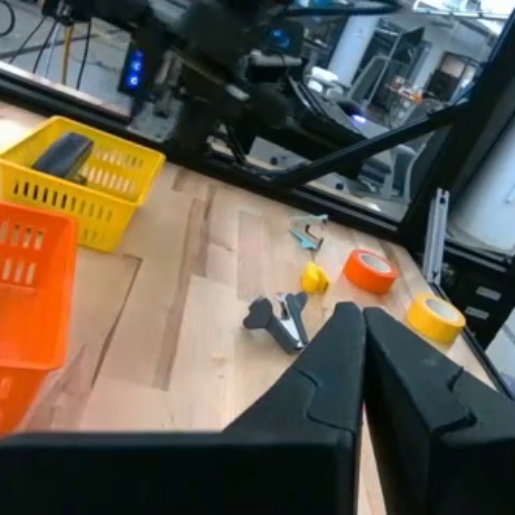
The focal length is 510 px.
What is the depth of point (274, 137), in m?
1.080
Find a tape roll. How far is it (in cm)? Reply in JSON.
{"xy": [371, 273], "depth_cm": 60.6}
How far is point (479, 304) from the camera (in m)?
0.903
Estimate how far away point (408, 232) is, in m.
0.852
